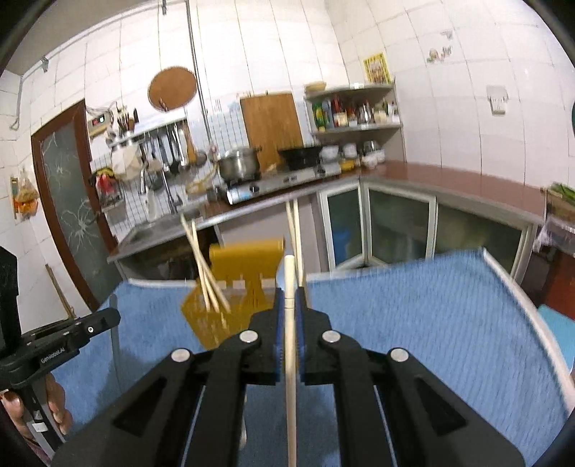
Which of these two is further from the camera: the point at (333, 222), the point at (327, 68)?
point at (327, 68)
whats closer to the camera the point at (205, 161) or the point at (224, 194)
point at (224, 194)
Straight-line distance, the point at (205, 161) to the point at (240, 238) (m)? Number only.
0.68
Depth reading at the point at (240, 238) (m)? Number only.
1.17
